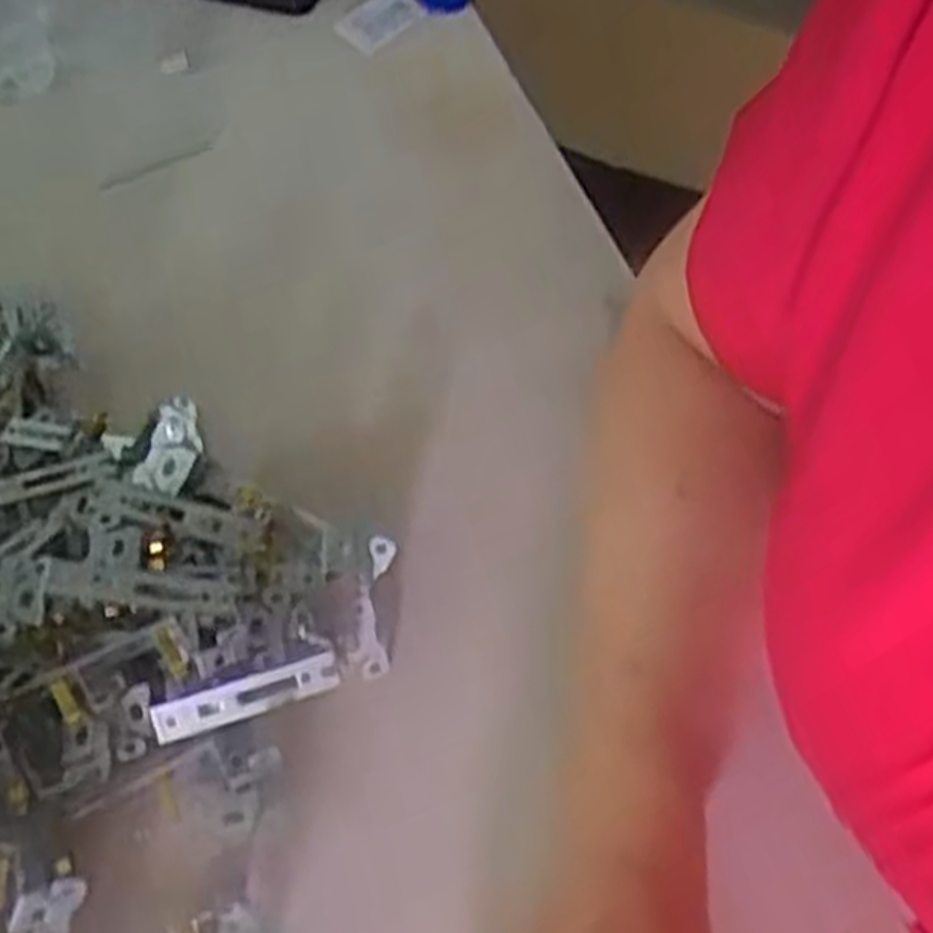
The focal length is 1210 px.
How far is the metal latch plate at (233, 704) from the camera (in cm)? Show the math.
Endpoints: (152, 728), (337, 667)
Actual size ~ 7.1 cm
Apparent size = sqrt((337 - 152)**2 + (728 - 667)**2) = 195 px
Distance = focal length * actual size / apparent size = 1210 * 7.1 / 195 = 44.1 cm
